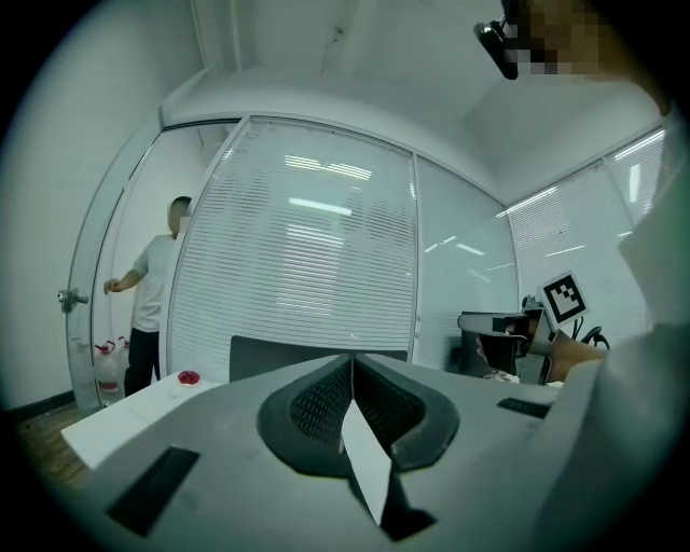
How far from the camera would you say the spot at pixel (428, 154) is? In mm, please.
1070 mm.

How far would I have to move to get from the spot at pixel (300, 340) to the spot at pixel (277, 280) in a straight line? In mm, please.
277 mm.

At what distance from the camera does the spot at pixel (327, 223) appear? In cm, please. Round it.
78 cm.

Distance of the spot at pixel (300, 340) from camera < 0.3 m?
No.

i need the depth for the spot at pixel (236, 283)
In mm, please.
634 mm.

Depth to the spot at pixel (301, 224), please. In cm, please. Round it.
75 cm.

